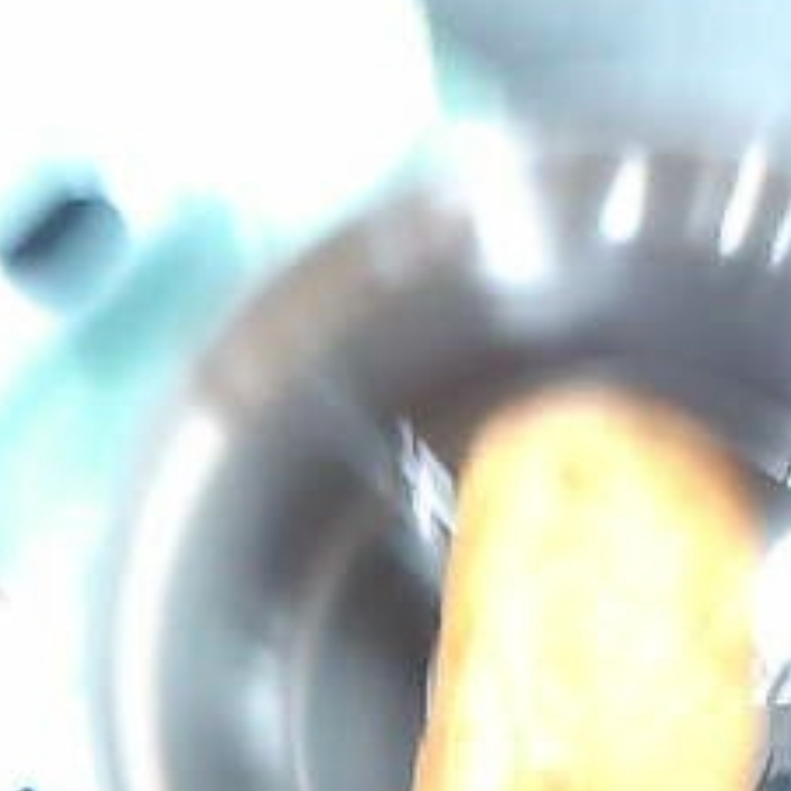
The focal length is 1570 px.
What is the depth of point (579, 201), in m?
0.238
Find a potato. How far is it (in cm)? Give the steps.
Pixel: (589, 761)
Endpoints: (432, 687), (760, 737)
Size in the image = sqrt((760 - 432)**2 + (737 - 687)**2) = 332 px
Actual size ~ 4.6 cm
Distance = focal length * actual size / size in the image = 1570 * 4.6 / 332 = 21.8 cm
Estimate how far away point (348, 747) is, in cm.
25.5
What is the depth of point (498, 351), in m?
0.254
